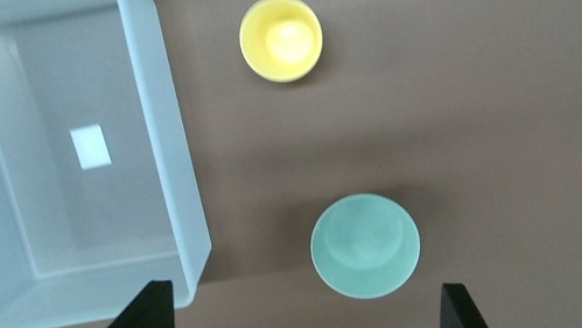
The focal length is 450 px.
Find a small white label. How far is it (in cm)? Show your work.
Pixel: (92, 152)
Edge pixels: (84, 127), (96, 166)
Size in pixels = sqrt((96 - 84)^2 + (166 - 127)^2) = 41 px
True size ≈ 4.6 cm
Depth = focal length * true size / size in pixels = 450 * 4.6 / 41 = 50.5 cm
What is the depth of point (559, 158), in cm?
51.7
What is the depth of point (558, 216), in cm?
52.9
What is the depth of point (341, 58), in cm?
50.0
